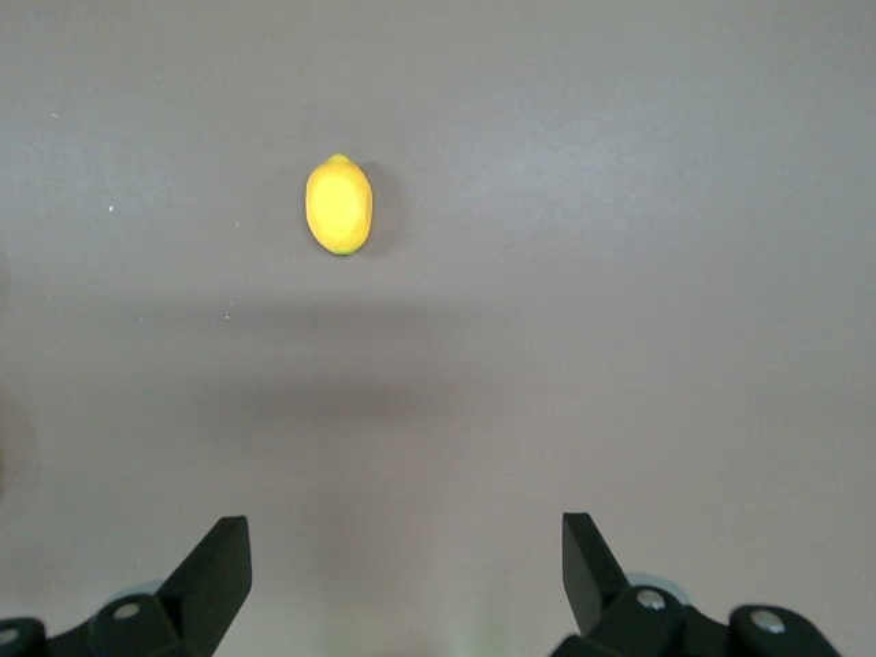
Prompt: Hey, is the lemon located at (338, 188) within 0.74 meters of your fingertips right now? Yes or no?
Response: yes

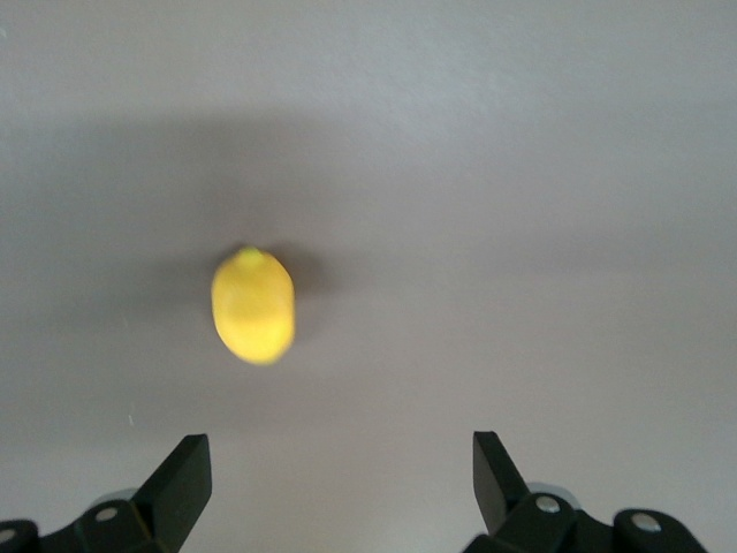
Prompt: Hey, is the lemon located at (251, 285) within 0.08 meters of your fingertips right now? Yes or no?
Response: no

